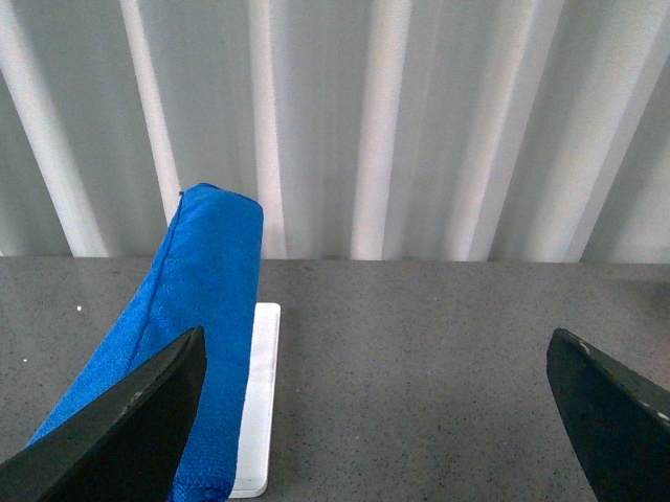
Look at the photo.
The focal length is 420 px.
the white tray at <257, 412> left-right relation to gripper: Left.
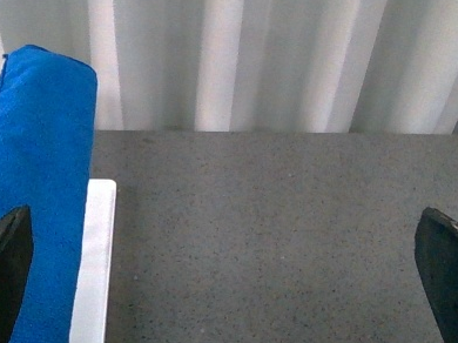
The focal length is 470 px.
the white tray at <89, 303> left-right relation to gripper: Left.
